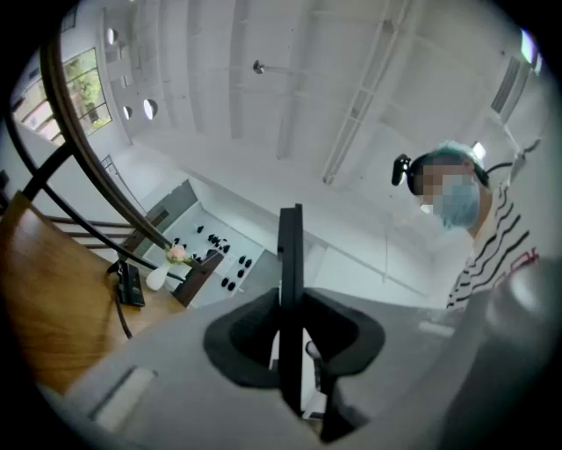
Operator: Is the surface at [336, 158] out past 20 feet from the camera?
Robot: No.
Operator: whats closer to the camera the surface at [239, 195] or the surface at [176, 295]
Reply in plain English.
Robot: From the camera's viewpoint, the closer of the surface at [239, 195] and the surface at [176, 295] is the surface at [176, 295].
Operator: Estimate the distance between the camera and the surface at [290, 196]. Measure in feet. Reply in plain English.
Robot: The surface at [290, 196] sits 8.4 feet from the camera.
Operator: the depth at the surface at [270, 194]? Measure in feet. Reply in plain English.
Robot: Looking through the camera, the surface at [270, 194] is about 8.2 feet away.
